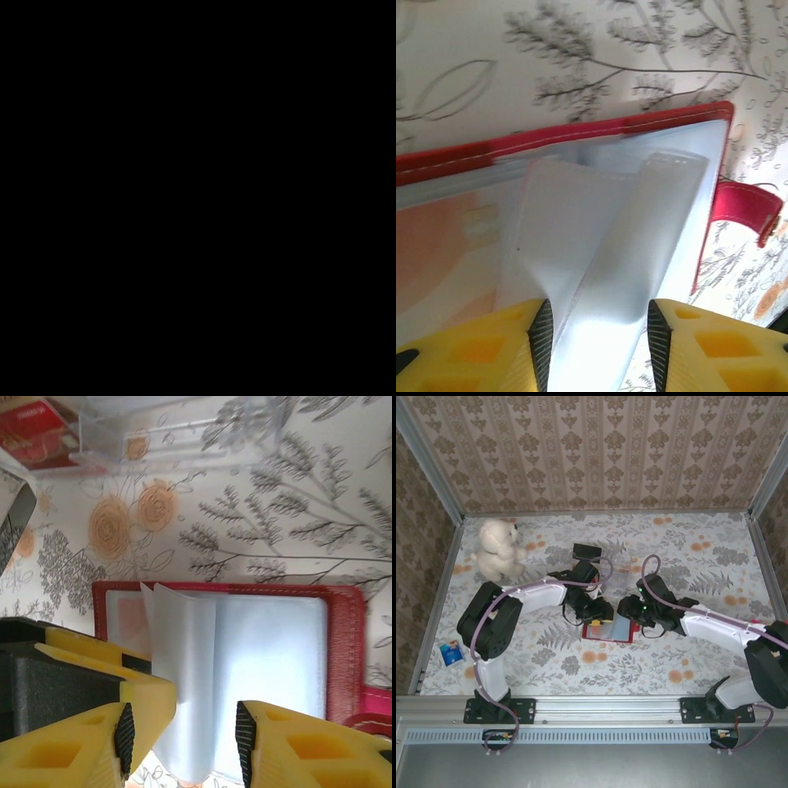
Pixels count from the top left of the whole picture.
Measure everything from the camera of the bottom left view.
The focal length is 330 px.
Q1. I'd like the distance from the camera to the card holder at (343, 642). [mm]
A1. ~139 millimetres

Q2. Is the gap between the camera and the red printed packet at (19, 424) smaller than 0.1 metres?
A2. no

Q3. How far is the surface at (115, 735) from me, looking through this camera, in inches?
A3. ~3 inches

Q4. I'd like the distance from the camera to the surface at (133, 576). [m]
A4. ~0.20 metres

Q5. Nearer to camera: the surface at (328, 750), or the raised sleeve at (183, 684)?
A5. the surface at (328, 750)

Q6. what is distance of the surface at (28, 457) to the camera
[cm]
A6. ~22 centimetres

